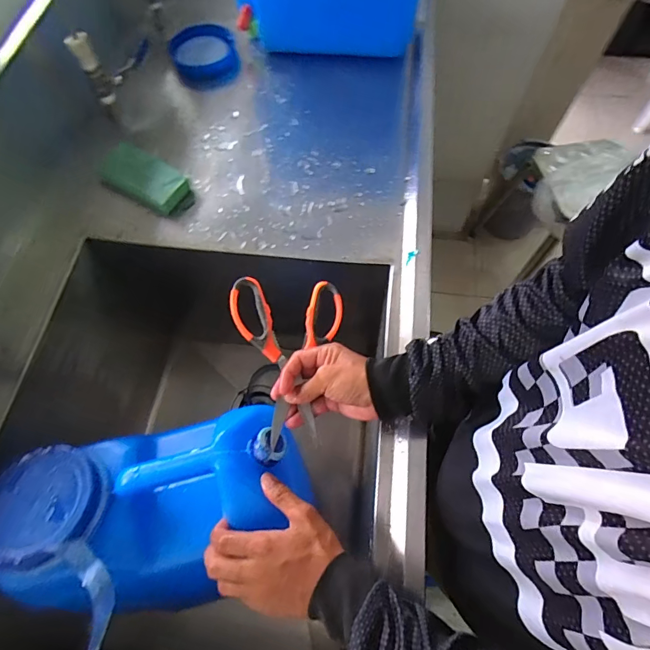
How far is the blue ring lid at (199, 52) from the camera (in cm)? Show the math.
Edge pixels: (169, 54), (238, 54)
Real size ~ 13.1 cm
Size in pixels = 238 - 169 = 69 px
Focal length ~ 410 px
Distance from the camera = focal length * real size / size in pixels = 410 * 13.1 / 69 = 77.8 cm
